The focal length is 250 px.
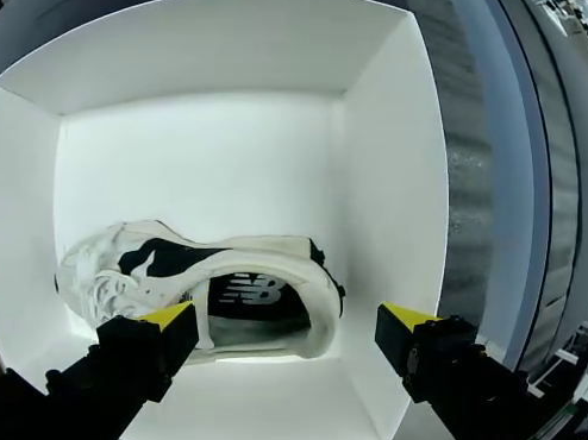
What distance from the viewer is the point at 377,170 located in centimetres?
18.7

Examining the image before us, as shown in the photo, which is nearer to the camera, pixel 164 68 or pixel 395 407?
pixel 395 407

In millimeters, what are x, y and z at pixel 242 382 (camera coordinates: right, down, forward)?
(-48, 154, 199)

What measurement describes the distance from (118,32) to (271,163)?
7.26 inches

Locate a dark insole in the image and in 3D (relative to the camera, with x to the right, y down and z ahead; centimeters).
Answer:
(249, 295), at (-3.8, 6.6, 21.0)

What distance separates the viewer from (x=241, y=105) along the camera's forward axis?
0.769ft

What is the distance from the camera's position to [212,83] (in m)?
0.215

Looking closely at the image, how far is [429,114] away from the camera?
11.4 centimetres

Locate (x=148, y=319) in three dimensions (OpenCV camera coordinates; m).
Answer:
(-0.055, 0.038, 0.079)

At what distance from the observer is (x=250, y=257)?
6.77 inches

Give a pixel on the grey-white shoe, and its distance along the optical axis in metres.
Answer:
(208,265), 0.160 metres

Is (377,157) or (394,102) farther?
(377,157)

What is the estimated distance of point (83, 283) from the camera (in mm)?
155

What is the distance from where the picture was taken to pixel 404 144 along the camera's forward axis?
0.144 meters

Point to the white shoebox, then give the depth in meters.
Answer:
[208,76], 0.200 meters

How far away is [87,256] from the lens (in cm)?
15.8

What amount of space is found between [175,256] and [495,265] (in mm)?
415

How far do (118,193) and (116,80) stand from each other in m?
0.121

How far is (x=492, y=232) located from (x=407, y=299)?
0.262 metres

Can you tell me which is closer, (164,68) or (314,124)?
(164,68)
